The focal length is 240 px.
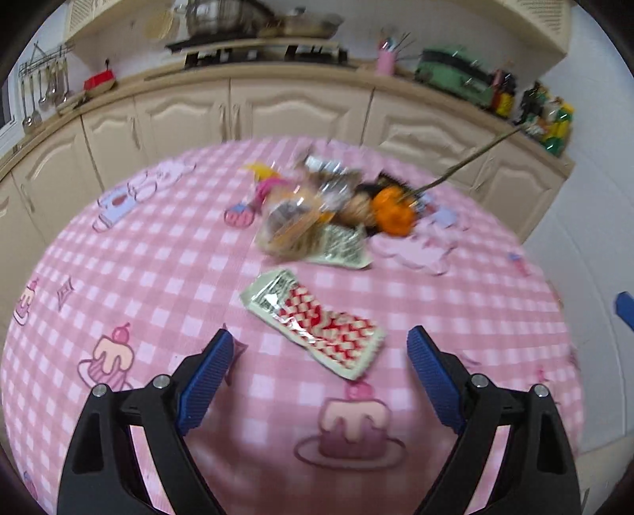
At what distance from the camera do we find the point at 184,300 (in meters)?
0.135

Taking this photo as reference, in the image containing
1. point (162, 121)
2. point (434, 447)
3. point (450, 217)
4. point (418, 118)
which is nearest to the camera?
point (434, 447)

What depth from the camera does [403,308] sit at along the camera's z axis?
0.491 feet

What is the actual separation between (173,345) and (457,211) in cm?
28.6

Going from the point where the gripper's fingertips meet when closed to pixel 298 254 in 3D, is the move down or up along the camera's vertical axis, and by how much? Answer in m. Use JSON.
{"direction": "up", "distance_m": 0.042}

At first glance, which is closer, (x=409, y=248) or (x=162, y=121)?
(x=409, y=248)

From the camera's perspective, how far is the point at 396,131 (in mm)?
604

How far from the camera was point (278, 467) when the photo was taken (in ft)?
0.276

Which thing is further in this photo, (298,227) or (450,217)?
(450,217)

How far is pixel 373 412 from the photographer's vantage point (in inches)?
4.19

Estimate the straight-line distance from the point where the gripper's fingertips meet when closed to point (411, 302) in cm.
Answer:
6.6

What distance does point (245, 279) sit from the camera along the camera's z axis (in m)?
0.151

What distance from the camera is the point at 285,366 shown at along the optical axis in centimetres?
11.9

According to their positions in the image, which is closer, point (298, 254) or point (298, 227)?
point (298, 227)

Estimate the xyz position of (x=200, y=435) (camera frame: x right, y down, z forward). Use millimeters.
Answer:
(-58, 84, 88)

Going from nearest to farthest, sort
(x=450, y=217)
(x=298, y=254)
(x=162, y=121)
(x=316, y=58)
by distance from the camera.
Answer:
(x=298, y=254) < (x=450, y=217) < (x=162, y=121) < (x=316, y=58)

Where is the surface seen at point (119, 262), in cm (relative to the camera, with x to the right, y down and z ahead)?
(-15.8, -0.2, 14.5)

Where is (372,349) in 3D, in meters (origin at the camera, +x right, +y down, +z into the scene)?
(0.028, 0.044, 0.121)

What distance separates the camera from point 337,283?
158mm

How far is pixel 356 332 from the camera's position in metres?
0.126

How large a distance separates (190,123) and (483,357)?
0.902 m

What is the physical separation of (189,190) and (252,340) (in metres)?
0.167

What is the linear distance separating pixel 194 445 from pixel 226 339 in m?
0.061

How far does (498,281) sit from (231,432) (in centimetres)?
22.9

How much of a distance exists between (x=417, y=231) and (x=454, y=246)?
39 mm

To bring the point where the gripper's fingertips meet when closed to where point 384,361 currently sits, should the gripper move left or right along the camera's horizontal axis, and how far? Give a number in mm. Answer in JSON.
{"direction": "right", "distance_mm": 37}

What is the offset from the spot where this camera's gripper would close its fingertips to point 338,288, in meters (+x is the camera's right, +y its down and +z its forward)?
(0.012, -0.020, 0.024)
